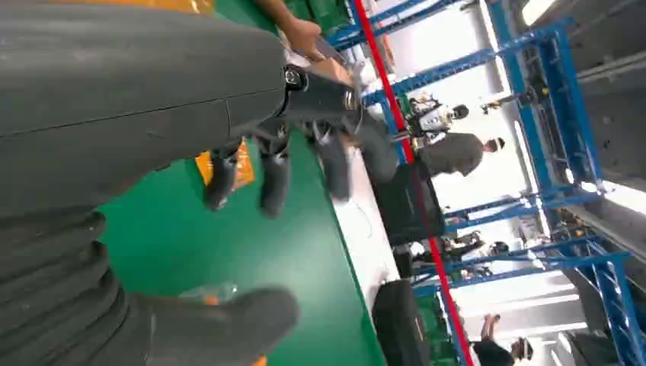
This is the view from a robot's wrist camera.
[INFO] depth of the point at (406, 157): 2.18 meters
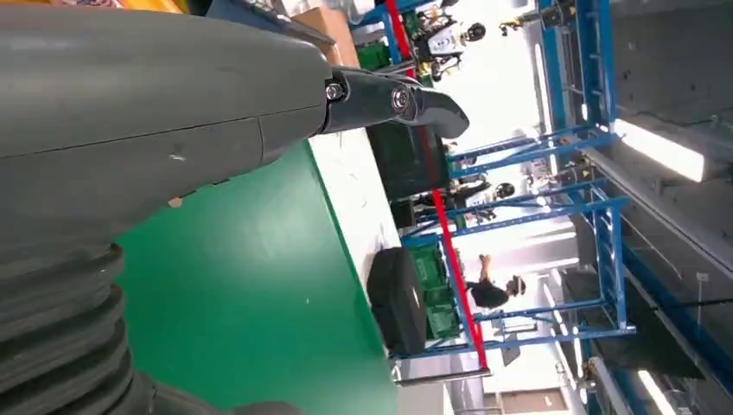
[INFO] depth of the point at (140, 341): 0.33 meters
